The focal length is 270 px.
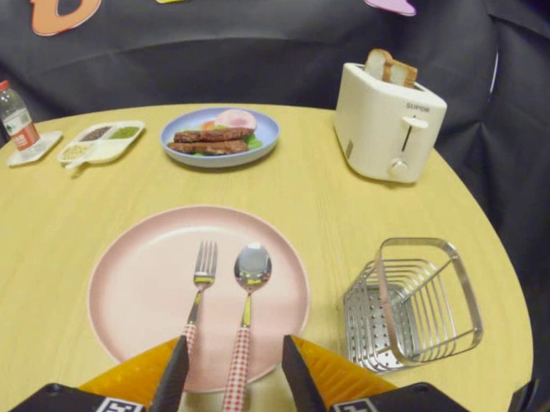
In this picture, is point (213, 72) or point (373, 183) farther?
point (213, 72)

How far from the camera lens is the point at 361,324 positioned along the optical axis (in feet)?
0.616

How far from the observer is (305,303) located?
8.30 inches

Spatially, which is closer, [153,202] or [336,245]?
[336,245]

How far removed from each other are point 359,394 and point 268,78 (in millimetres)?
754

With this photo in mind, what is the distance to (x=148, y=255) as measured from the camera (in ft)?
0.818

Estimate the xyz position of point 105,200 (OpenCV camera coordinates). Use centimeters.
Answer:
(-23.6, -1.3, 32.0)

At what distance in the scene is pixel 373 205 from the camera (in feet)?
1.190

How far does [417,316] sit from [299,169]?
0.296 m

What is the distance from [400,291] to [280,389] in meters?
0.161

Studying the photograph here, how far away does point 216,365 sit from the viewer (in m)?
0.171

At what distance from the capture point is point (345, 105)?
0.435 metres

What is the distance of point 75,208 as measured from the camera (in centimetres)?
30.0

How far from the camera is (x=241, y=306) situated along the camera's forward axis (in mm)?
221

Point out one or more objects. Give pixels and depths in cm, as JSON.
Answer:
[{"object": "toaster", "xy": [388, 124], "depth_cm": 32.0}]

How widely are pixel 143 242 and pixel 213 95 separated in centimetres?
58.1

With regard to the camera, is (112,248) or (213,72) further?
(213,72)

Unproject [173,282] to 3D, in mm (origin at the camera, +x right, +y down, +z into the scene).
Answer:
(-96, 84, 232)
